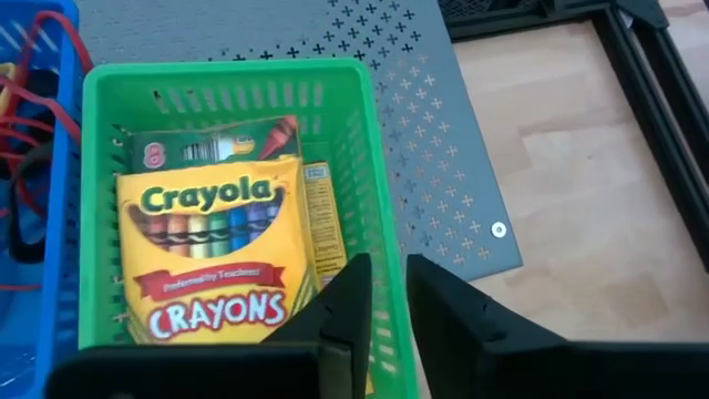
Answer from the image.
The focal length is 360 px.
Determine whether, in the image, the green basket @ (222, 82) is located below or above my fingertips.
In the image, the green basket @ (222, 82) is above the fingertips.
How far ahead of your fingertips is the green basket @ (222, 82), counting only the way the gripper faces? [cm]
In the pointing direction, the distance still to close between the jaws and the green basket @ (222, 82) is 6.2cm.
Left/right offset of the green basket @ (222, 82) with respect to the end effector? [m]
Measured sideways from the fingers, the position of the green basket @ (222, 82) is 0.067m left.
